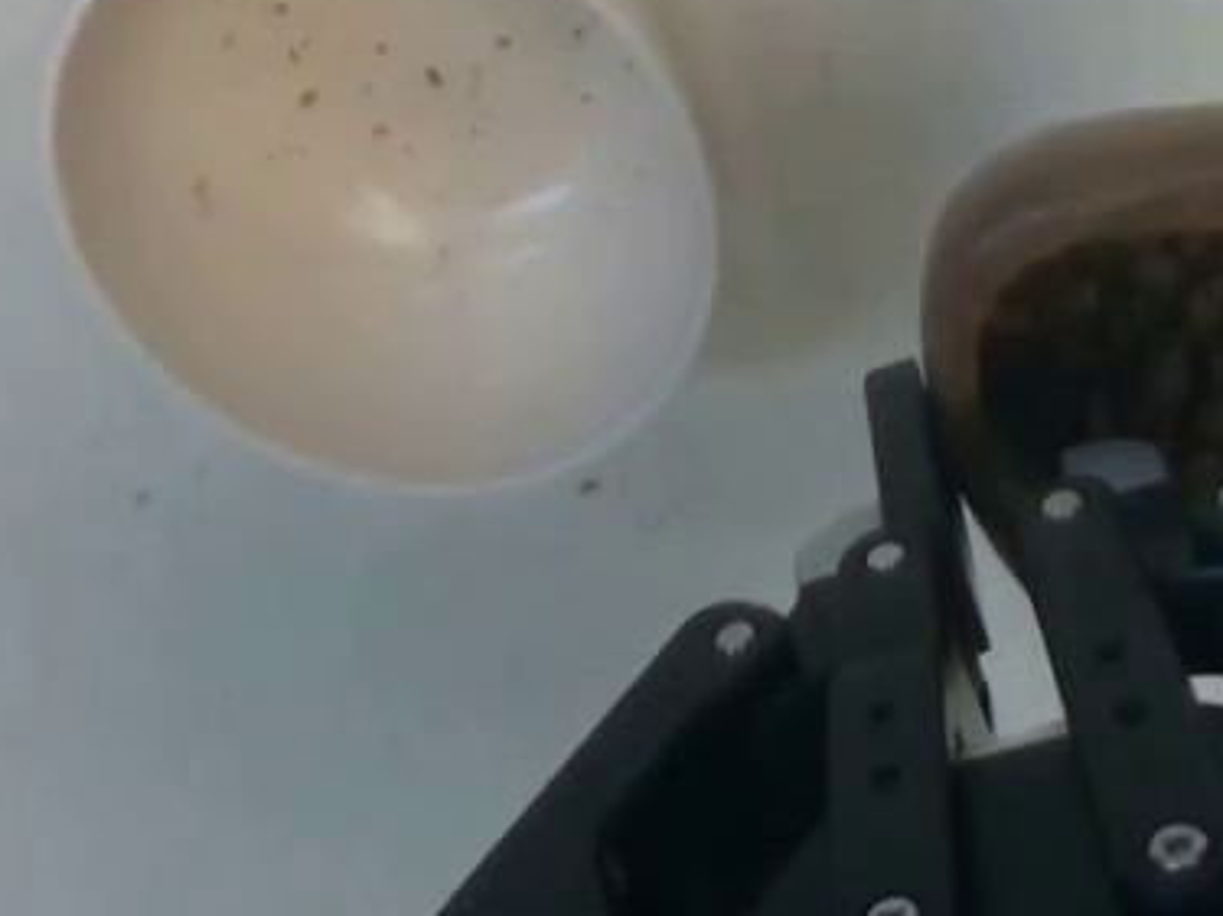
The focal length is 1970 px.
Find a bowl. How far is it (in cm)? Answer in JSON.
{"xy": [379, 167], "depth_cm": 40.2}
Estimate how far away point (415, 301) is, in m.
0.412
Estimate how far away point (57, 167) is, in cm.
34.8
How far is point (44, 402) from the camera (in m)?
0.458
